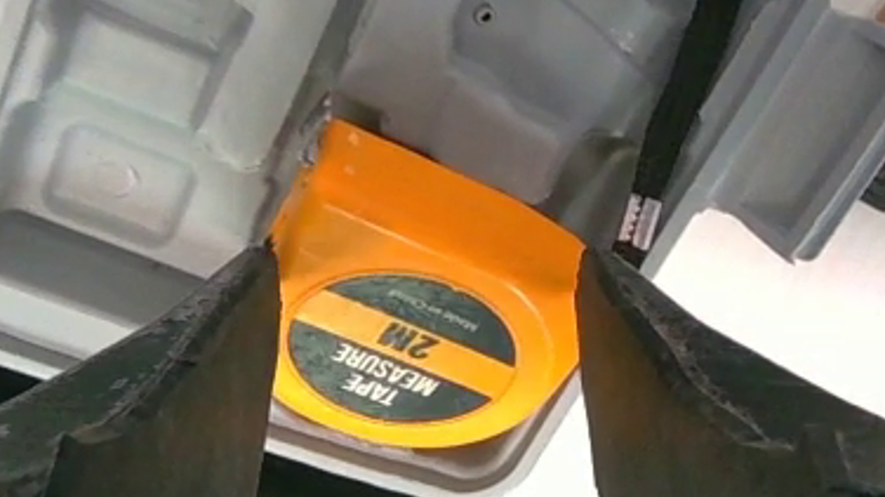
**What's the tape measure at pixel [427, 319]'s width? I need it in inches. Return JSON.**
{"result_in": 2.2}

